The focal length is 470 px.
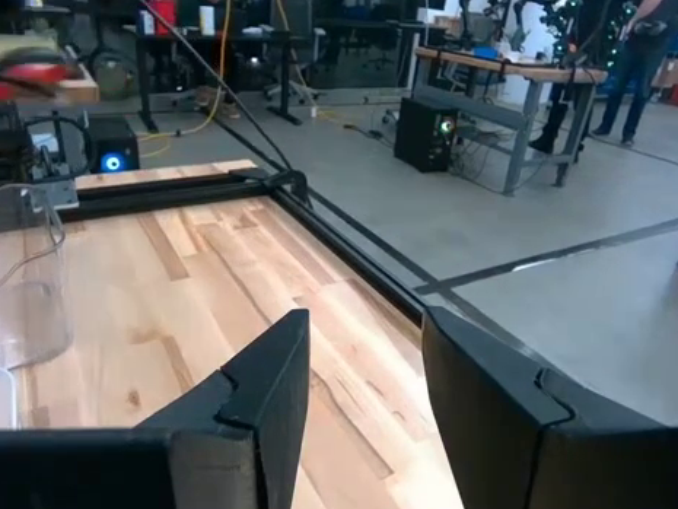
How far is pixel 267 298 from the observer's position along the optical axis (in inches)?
20.54

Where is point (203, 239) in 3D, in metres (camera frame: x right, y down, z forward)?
(-0.181, -0.019, 0.631)

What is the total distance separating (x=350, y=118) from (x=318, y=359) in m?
4.715

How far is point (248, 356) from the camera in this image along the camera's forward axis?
80 mm

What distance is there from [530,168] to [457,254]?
1531 millimetres

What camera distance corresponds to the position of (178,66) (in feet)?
14.879

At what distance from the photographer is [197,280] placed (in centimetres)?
54.3

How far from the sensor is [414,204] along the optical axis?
3087mm

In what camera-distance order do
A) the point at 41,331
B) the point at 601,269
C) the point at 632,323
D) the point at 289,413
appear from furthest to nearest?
the point at 601,269 > the point at 632,323 > the point at 41,331 > the point at 289,413

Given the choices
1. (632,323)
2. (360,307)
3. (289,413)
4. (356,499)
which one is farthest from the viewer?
(632,323)

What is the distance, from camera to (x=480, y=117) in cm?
343.1

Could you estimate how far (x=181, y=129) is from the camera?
4.065 metres

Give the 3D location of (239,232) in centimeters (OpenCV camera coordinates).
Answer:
(-13.7, -3.0, 65.7)

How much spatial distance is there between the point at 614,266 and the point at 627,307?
0.414 m

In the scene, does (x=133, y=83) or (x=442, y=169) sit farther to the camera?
(x=133, y=83)

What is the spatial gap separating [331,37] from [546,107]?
257.9 centimetres

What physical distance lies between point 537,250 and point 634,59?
2618 mm

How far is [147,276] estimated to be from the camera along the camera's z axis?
0.540m

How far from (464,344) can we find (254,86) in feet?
17.053

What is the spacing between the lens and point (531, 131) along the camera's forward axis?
327.1cm

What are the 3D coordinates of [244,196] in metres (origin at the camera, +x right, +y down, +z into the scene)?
(-0.153, -0.094, 0.766)

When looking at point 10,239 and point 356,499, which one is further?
point 10,239

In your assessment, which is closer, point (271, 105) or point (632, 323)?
point (632, 323)
